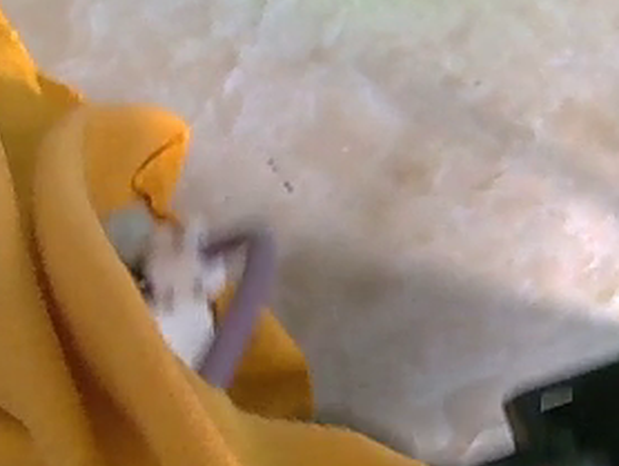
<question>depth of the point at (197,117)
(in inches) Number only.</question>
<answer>18.0</answer>
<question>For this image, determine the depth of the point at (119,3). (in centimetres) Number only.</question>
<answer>47.0</answer>
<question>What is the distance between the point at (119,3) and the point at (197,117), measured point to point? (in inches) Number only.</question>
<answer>3.1</answer>
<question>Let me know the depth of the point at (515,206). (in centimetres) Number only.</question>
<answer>48.2</answer>
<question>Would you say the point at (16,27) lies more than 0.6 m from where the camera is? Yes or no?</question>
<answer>No.</answer>
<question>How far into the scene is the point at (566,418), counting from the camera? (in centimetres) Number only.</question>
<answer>24.5</answer>
